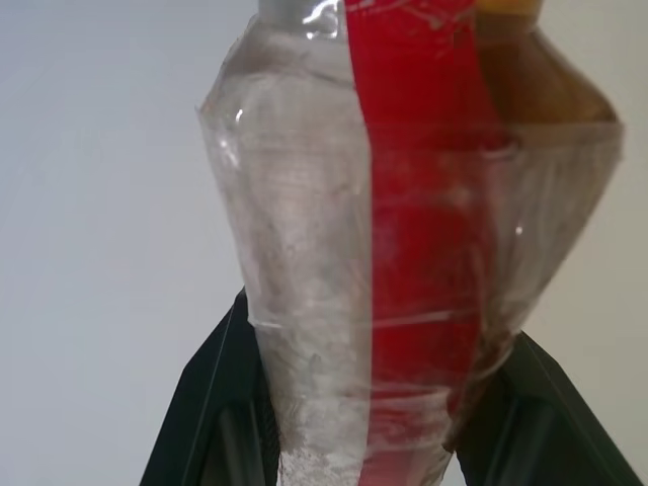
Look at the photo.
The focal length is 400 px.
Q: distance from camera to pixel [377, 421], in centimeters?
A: 6.7 cm.
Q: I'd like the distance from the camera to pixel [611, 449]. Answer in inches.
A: 2.4 in.
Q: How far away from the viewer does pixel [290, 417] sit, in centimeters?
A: 7.1 cm.
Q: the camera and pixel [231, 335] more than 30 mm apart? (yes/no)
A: Yes.
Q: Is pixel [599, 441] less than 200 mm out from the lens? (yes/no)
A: Yes.
